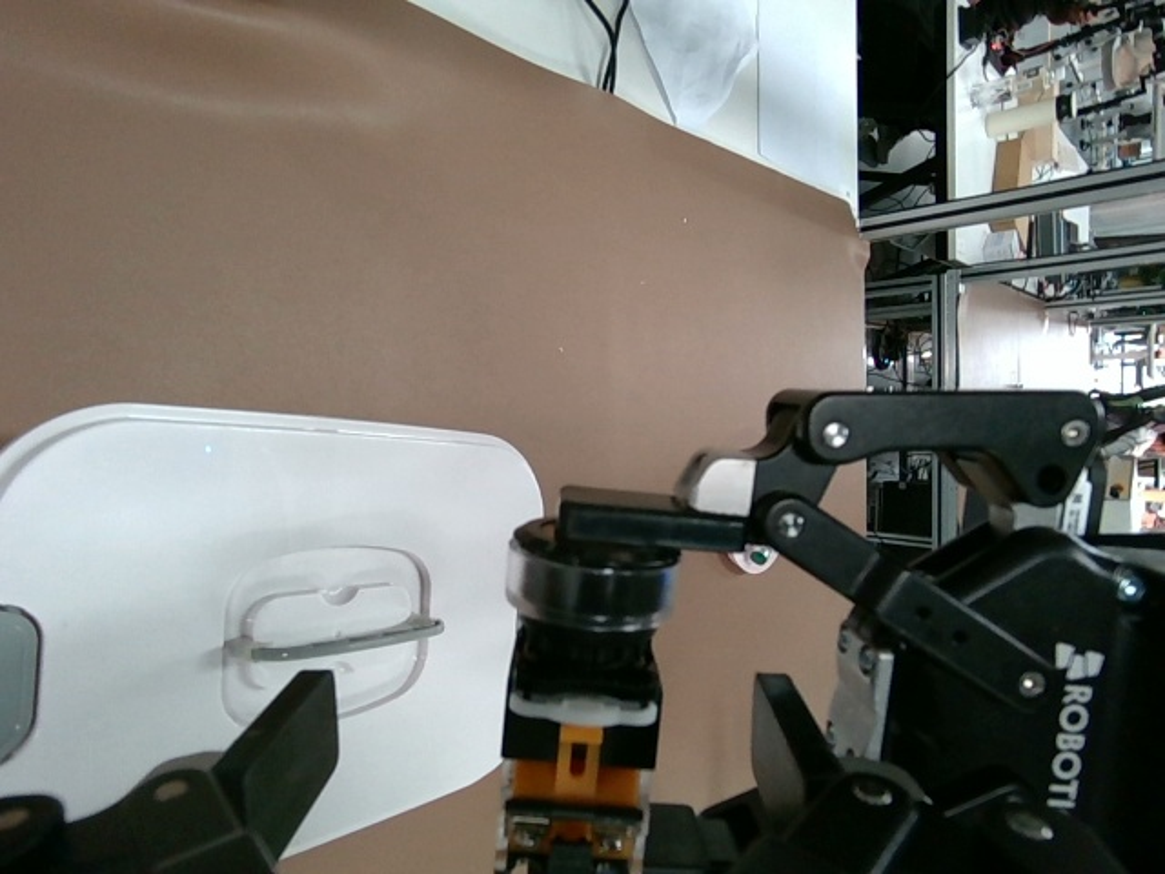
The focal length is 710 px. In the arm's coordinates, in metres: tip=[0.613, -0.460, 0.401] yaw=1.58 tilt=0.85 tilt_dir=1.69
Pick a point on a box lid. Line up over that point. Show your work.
Box lid: at (164, 545)
Where the gripper would land: (543, 711)
Gap right in the picture: about -0.003 m
Gap up in the picture: about 0.019 m
Picture right, in the arm's axes = (cos(yaw), sin(yaw)) = (cos(1.58), sin(1.58)) = (-0.009, 1.000)
Picture up, in the arm's axes = (-sin(yaw), cos(yaw)) = (-1.000, -0.009)
Move = gap right * picture right + gap up * picture up = -0.003 * (-0.009, 1.000) + 0.019 * (-1.000, -0.009) = (-0.019, -0.003) m
Goal = tip + move = (0.613, -0.460) + (-0.019, -0.003) = (0.594, -0.463) m
Distance to move = sqrt((-0.019)^2 + (-0.003)^2) = 0.019 m
Lined up before moving (within 0.02 m)? 0.019 < 0.02, so yes
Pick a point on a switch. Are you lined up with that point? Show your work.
Switch: at (583, 712)
Where the gripper would land: (543, 711)
Gap right in the picture: about -0.006 m (measured parallel to the ground, though from here the point appears right of the landing spot)
Gap up in the picture: about 0.007 m
Picture right, in the arm's axes = (cos(yaw), sin(yaw)) = (cos(1.58), sin(1.58)) = (-0.009, 1.000)
Picture up, in the arm's axes = (-sin(yaw), cos(yaw)) = (-1.000, -0.009)
Move = gap right * picture right + gap up * picture up = -0.006 * (-0.009, 1.000) + 0.007 * (-1.000, -0.009) = (-0.007, -0.006) m
Goal = tip + move = (0.613, -0.460) + (-0.007, -0.006) = (0.606, -0.466) m
Distance to move = sqrt((-0.007)^2 + (-0.006)^2) = 0.009 m
Lined up (within 0.02 m)? 0.009 < 0.02, so yes
